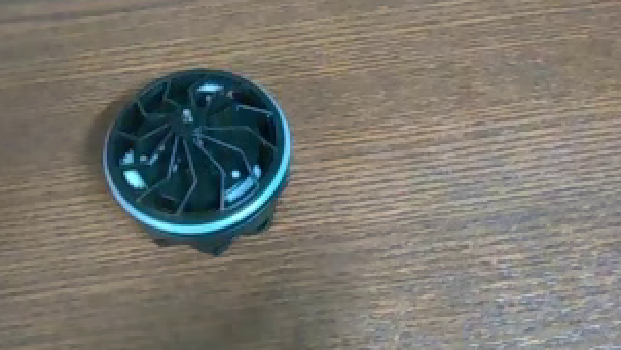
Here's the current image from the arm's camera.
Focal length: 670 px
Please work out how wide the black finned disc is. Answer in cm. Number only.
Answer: 5.3
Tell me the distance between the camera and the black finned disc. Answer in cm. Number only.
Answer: 18.4
